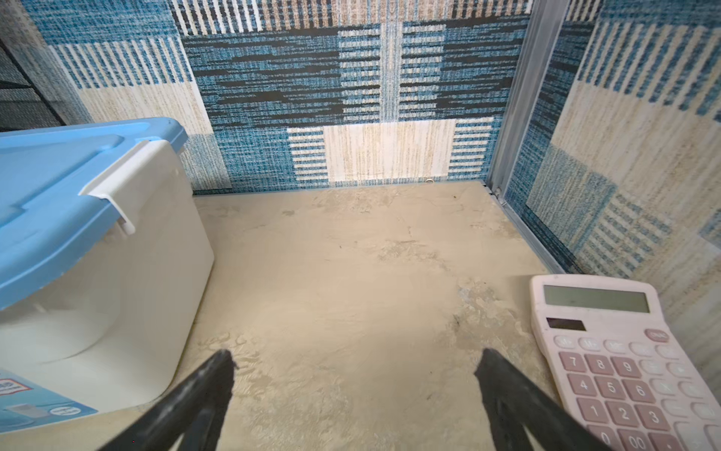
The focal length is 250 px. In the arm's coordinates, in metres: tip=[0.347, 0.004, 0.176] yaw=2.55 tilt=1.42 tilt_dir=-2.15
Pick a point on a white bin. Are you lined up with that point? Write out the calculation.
White bin: pixel (103, 282)
Spot straight below the gripper: below the picture
Error right in the picture ~ -0.170 m
Error up in the picture ~ 0.070 m
Picture right, in the arm's axes = (cos(yaw), sin(yaw)) = (cos(2.55), sin(2.55)) = (-0.830, 0.558)
Picture up, in the arm's axes = (-sin(yaw), cos(yaw)) = (-0.558, -0.830)
Move = error right * picture right + error up * picture up = -0.170 * (-0.830, 0.558) + 0.070 * (-0.558, -0.830) = (0.102, -0.153) m
Target = tip + move = (0.347, 0.004) + (0.102, -0.153) = (0.449, -0.149) m
Distance to move = sqrt(0.102**2 + (-0.153)**2) = 0.184 m
Lined up (within 0.02 m)? 0.184 >= 0.02, so no
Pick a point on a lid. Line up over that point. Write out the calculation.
Lid: pixel (64, 166)
Spot straight below the gripper: below the picture
Error right in the picture ~ -0.229 m
Error up in the picture ~ 0.140 m
Picture right, in the arm's axes = (cos(yaw), sin(yaw)) = (cos(2.55), sin(2.55)) = (-0.830, 0.558)
Picture up, in the arm's axes = (-sin(yaw), cos(yaw)) = (-0.558, -0.830)
Move = error right * picture right + error up * picture up = -0.229 * (-0.830, 0.558) + 0.140 * (-0.558, -0.830) = (0.112, -0.244) m
Target = tip + move = (0.347, 0.004) + (0.112, -0.244) = (0.459, -0.240) m
Distance to move = sqrt(0.112**2 + (-0.244)**2) = 0.268 m
Lined up already (within 0.02 m)? 0.268 >= 0.02, so no
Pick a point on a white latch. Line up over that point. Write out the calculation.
White latch: pixel (128, 182)
Spot straight below the gripper: below the picture
Error right in the picture ~ -0.163 m
Error up in the picture ~ 0.119 m
Picture right, in the arm's axes = (cos(yaw), sin(yaw)) = (cos(2.55), sin(2.55)) = (-0.830, 0.558)
Picture up, in the arm's axes = (-sin(yaw), cos(yaw)) = (-0.558, -0.830)
Move = error right * picture right + error up * picture up = -0.163 * (-0.830, 0.558) + 0.119 * (-0.558, -0.830) = (0.069, -0.190) m
Target = tip + move = (0.347, 0.004) + (0.069, -0.190) = (0.416, -0.186) m
Distance to move = sqrt(0.069**2 + (-0.190)**2) = 0.202 m
Lined up already (within 0.02 m)? 0.202 >= 0.02, so no
